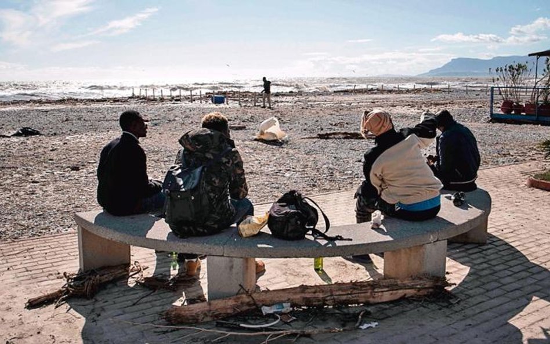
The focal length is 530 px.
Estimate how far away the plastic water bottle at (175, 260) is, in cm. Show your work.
Endpoints: (175, 252), (174, 269)
Actual span ≈ 18.0 cm
Span in pixels = √((175 − 174)² + (269 − 252)²) = 17 px
Depth = focal length × actual span ÷ span in pixels = 530 × 18.0 ÷ 17 = 561.2 cm
